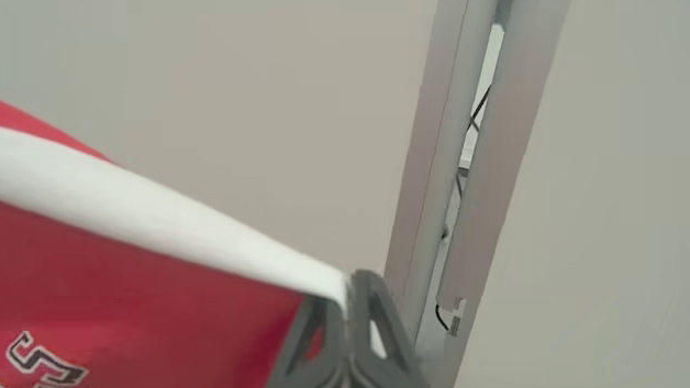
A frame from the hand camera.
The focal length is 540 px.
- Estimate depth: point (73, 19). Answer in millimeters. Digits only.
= 489
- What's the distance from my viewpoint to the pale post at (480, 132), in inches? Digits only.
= 14.9
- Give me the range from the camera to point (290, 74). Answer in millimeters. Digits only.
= 419
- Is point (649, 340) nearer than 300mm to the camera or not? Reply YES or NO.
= NO
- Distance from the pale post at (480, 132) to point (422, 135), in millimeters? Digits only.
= 40
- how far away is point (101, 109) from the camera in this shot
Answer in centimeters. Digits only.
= 49.6
